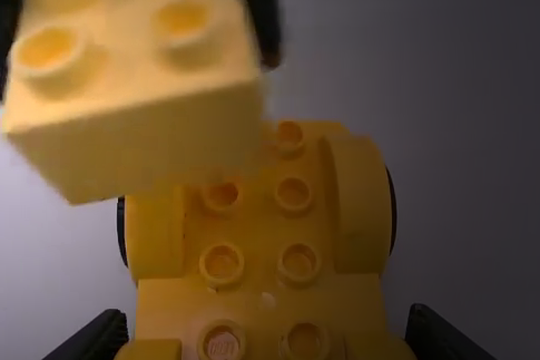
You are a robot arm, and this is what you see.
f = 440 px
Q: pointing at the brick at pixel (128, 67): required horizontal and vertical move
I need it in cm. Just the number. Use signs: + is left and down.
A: 1.7, -6.1
